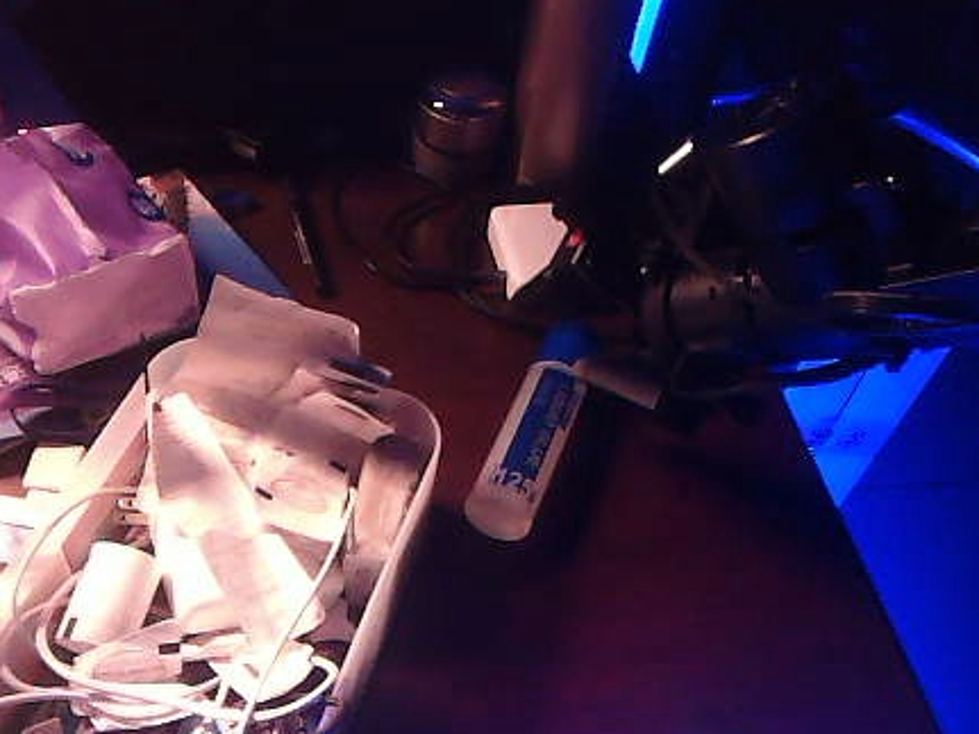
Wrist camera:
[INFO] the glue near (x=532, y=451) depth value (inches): 24
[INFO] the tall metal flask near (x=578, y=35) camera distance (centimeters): 67
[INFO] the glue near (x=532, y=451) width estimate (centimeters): 4
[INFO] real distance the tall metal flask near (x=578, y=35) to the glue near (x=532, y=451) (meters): 0.28
